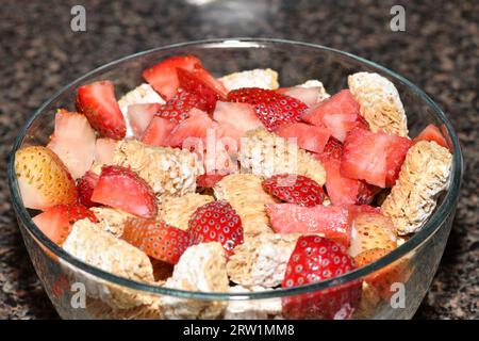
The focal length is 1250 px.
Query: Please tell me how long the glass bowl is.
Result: It comes to about 0.149 metres.
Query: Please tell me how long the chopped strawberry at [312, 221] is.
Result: It comes to about 0.029 metres.
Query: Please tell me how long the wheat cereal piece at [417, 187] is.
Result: It comes to about 0.034 metres.
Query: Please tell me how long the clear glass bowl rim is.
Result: It comes to about 0.148 metres.
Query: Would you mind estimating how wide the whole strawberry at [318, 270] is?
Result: Approximately 0.025 metres.
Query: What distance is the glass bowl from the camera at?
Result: The camera is 0.391 metres from the glass bowl.
